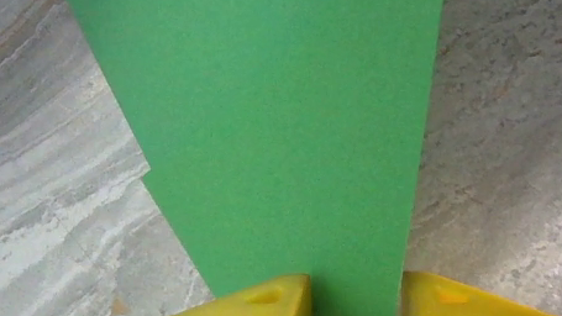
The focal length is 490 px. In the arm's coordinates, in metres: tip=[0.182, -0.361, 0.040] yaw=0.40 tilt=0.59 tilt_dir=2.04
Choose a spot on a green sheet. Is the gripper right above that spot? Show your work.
Green sheet: pixel (257, 6)
Where the gripper would land: (354, 299)
Gap right in the picture ≈ -0.020 m
Gap up in the picture ≈ 0.061 m
Picture right, in the arm's axes = (cos(yaw), sin(yaw)) = (cos(0.40), sin(0.40)) = (0.921, 0.389)
Picture up, in the arm's axes = (-sin(yaw), cos(yaw)) = (-0.389, 0.921)
Move = gap right * picture right + gap up * picture up = -0.020 * (0.921, 0.389) + 0.061 * (-0.389, 0.921) = (-0.042, 0.048) m
New position = tip + move = (0.182, -0.361) + (-0.042, 0.048) = (0.140, -0.313) m
Length of the move = sqrt((-0.042)^2 + 0.048^2) = 0.064 m
Lined up (within 0.02 m)? 0.064 >= 0.02, so no
